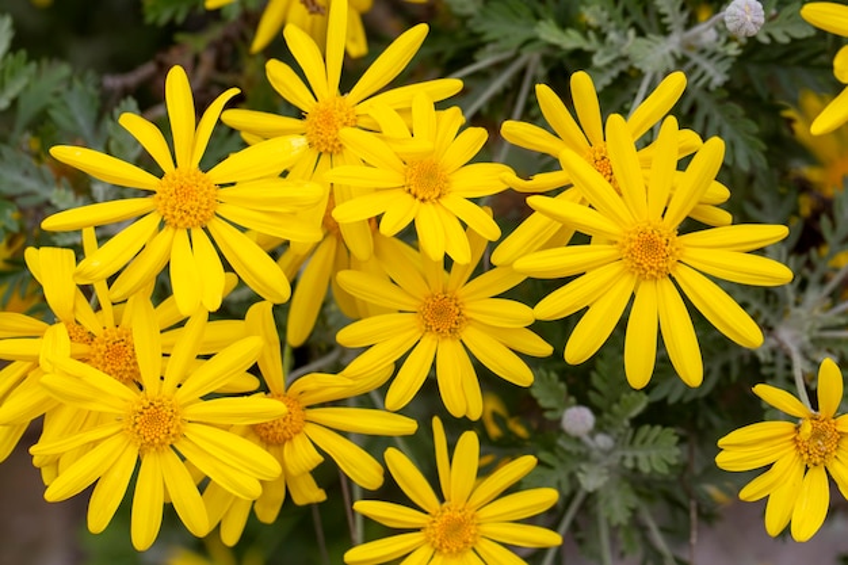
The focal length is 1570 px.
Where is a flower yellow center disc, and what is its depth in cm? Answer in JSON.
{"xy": [650, 249], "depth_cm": 31.7}
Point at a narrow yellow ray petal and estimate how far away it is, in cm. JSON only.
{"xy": [98, 214], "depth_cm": 32.1}
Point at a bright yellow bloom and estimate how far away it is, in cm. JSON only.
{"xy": [649, 256], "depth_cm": 31.7}
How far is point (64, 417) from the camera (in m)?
0.329
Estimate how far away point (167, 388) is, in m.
0.325
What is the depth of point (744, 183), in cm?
43.2
